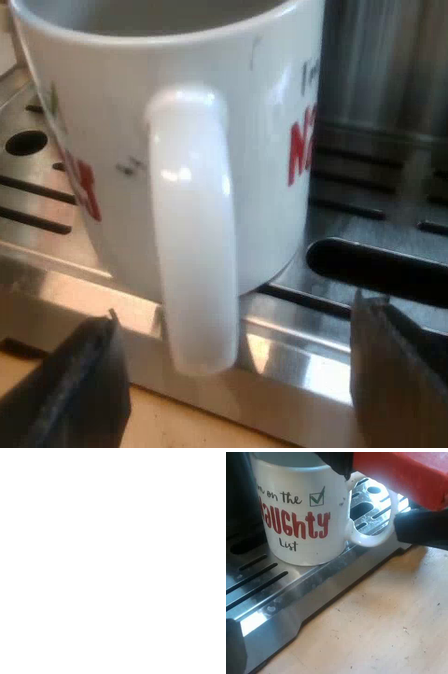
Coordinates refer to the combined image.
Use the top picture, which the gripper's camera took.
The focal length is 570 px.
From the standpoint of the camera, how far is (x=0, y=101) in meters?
0.284

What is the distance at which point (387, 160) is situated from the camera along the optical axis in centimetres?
24.2

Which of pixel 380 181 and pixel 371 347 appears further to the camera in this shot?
pixel 380 181

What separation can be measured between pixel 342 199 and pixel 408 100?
0.166ft

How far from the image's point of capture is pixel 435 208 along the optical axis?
0.723 ft

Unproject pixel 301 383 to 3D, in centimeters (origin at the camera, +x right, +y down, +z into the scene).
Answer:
(2.3, 4.8, 17.0)

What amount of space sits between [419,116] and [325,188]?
0.166 feet

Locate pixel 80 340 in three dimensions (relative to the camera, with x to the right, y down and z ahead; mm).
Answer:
(-27, 22, 109)

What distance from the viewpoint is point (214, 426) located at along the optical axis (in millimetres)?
212

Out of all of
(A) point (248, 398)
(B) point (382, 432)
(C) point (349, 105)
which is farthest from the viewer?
(C) point (349, 105)

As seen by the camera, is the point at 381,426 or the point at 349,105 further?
the point at 349,105

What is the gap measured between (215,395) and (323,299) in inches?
1.89

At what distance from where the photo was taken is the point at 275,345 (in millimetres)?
178

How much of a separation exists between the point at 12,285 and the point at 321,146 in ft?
0.450

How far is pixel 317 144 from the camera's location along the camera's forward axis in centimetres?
24.9

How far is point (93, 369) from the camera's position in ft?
0.341

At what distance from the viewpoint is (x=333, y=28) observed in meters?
0.225
